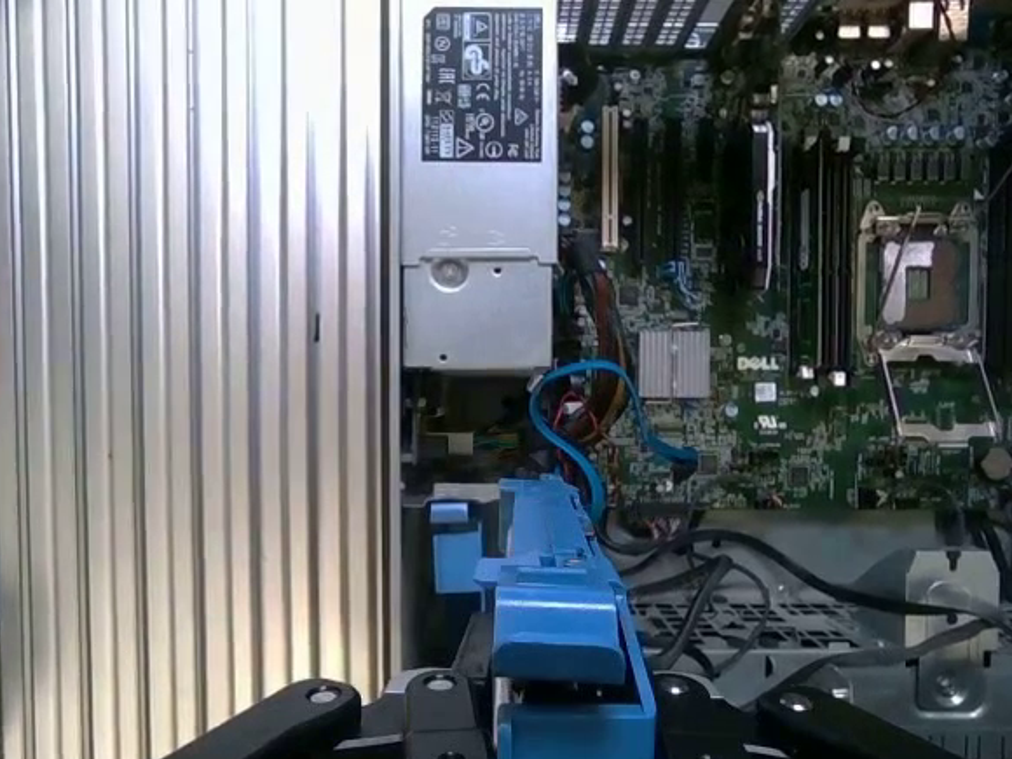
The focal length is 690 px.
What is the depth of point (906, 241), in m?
0.425
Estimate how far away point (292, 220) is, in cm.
45.1
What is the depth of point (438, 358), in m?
0.289
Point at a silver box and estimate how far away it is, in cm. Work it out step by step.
Pixel: (477, 217)
Opposite edges: (402, 185), (555, 185)
Span in the image = 555 - 402 = 153 px
Physical span ≈ 6.4 cm
Distance from the camera = focal length * physical span / span in the image = 690 * 6.4 / 153 = 28.9 cm
